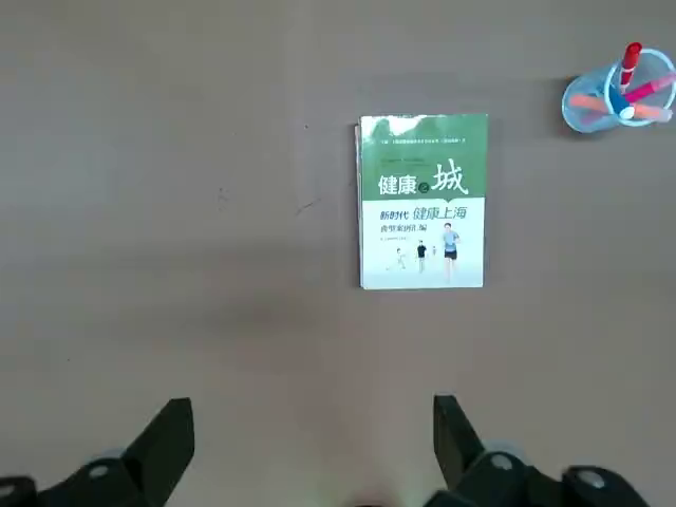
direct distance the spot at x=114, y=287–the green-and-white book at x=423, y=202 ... 19.0 inches
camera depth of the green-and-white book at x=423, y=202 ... 22.5 inches
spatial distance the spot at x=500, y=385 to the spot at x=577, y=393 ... 5.2 inches
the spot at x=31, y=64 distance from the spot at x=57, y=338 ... 15.9 inches
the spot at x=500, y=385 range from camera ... 26.1 inches
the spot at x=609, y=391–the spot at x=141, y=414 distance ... 30.4 inches
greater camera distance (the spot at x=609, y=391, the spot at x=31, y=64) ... the spot at x=609, y=391
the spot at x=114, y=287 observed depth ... 24.6 inches
